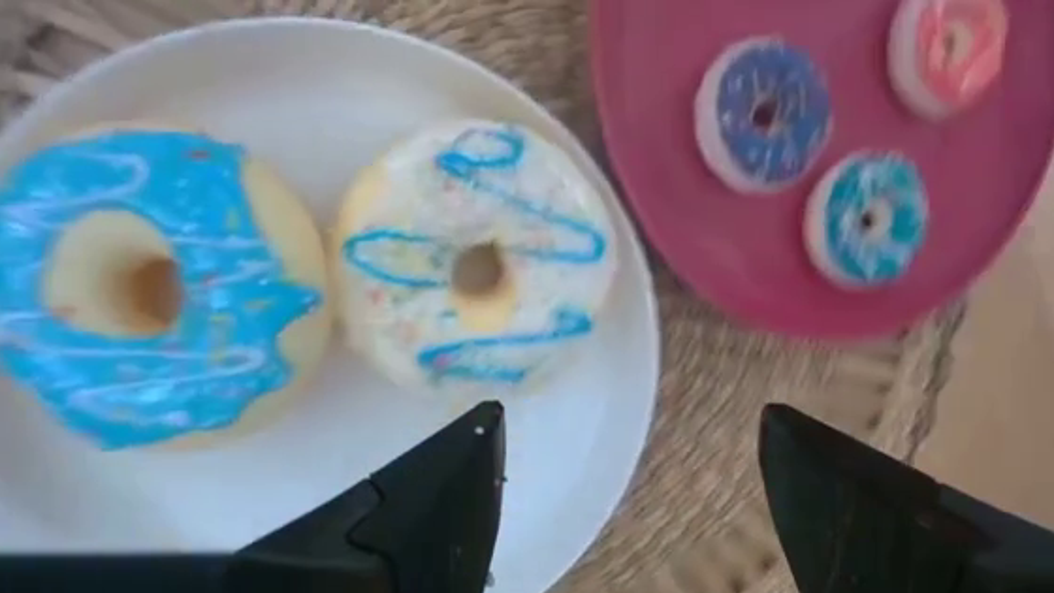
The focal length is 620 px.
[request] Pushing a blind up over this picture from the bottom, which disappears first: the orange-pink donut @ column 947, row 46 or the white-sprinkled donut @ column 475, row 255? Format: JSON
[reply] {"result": "the white-sprinkled donut"}
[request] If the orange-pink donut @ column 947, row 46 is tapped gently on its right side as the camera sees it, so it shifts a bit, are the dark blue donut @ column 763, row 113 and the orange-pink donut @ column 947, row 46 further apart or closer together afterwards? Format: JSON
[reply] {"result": "closer together"}
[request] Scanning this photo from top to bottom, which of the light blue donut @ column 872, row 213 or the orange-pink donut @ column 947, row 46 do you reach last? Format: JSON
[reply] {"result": "the light blue donut"}
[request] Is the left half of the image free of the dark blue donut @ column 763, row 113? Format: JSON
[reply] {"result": "yes"}
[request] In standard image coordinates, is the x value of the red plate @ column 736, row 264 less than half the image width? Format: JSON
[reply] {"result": "no"}
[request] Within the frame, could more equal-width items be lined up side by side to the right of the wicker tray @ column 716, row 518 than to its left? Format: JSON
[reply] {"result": "no"}
